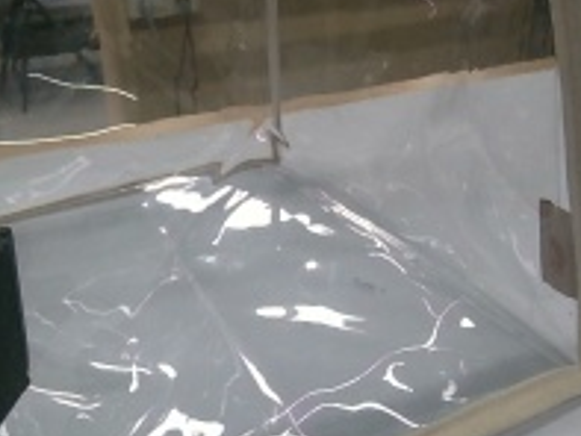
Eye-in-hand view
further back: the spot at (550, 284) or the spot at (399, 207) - The spot at (399, 207).
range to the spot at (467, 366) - 23cm.
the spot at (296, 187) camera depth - 38cm.
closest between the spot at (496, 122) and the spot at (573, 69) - The spot at (573, 69).
